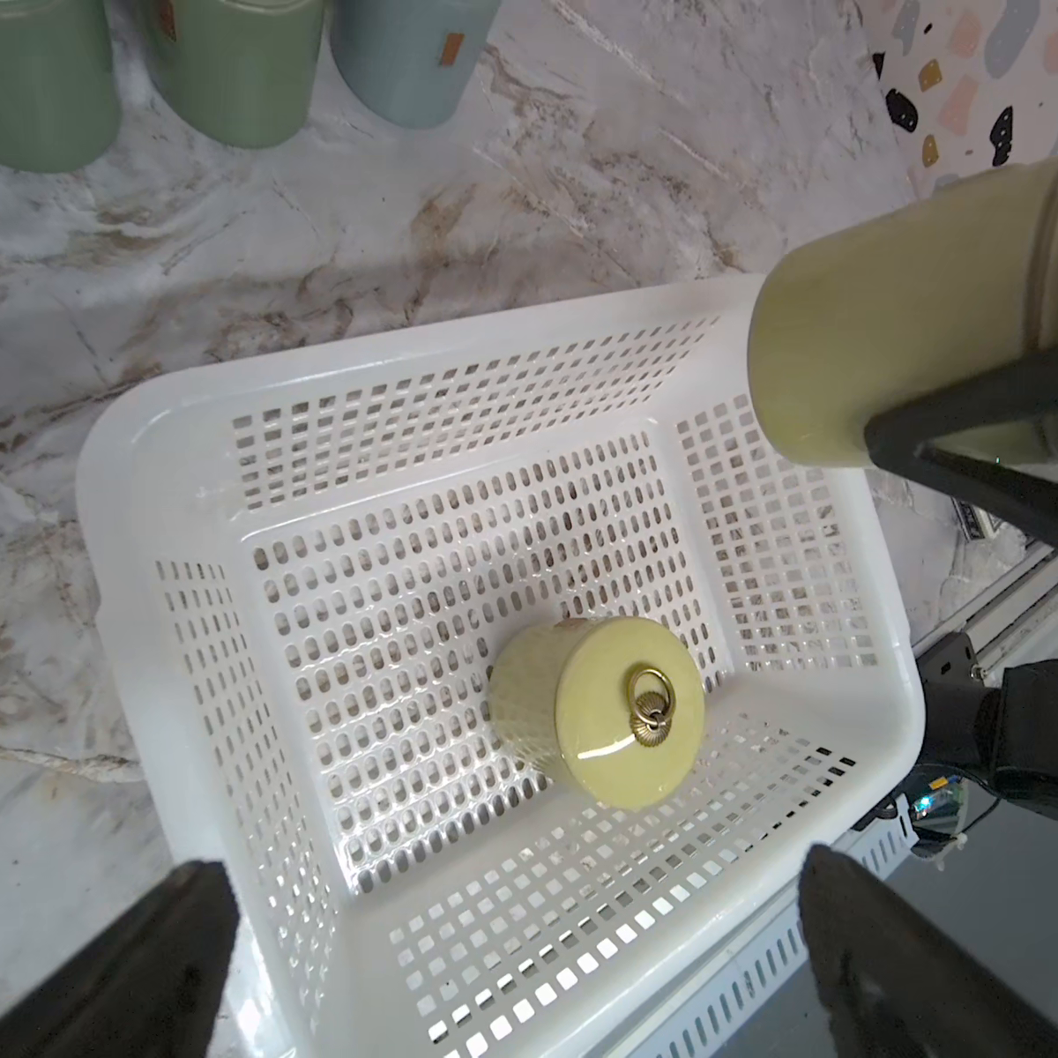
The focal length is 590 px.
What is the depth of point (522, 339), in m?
0.249
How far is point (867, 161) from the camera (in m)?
0.542
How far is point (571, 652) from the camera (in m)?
0.264
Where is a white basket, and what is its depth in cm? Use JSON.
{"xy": [360, 504], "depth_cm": 30.9}
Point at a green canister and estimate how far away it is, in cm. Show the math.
Location: (230, 49)
Opposite edges: (152, 74), (314, 74)
Span in the image = 314 - 152 = 162 px
True span ≈ 7.3 cm
Distance from the camera = focal length * true span / span in the image = 590 * 7.3 / 162 = 26.6 cm
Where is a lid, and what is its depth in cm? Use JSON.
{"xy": [629, 689], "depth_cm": 25.9}
